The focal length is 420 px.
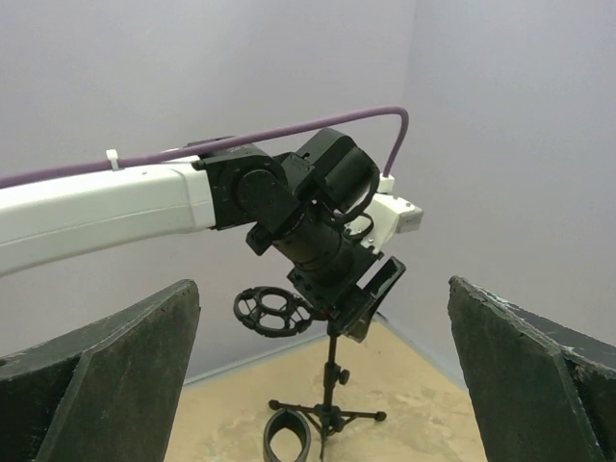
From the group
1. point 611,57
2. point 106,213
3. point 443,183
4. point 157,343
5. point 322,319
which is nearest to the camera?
point 157,343

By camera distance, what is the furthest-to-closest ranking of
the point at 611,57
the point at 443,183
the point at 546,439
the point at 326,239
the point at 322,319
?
1. the point at 443,183
2. the point at 611,57
3. the point at 322,319
4. the point at 326,239
5. the point at 546,439

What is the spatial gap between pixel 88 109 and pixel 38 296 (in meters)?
0.288

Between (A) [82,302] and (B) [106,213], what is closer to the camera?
(B) [106,213]

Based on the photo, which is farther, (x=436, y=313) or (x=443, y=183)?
(x=436, y=313)

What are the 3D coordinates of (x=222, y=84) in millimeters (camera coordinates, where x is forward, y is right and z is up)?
(645, -129, 224)

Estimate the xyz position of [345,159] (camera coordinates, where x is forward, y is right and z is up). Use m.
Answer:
(0.382, 0.034, 0.065)

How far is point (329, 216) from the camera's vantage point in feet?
1.325

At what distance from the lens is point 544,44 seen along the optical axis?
22.64 inches

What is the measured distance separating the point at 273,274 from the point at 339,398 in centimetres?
26.4

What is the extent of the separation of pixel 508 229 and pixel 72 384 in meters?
0.702

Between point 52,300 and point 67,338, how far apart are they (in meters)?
0.645

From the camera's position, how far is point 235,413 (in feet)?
2.306

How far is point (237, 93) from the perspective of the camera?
0.662m

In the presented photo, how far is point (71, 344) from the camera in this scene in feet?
0.291

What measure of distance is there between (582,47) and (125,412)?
660 millimetres

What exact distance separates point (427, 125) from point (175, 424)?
2.243ft

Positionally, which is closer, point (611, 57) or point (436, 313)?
point (611, 57)

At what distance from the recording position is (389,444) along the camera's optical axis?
0.659m

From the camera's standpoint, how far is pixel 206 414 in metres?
0.701

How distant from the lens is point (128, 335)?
0.322ft

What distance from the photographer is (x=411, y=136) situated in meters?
0.822

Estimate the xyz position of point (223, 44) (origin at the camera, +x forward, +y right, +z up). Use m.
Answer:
(0.624, -0.123, 0.275)
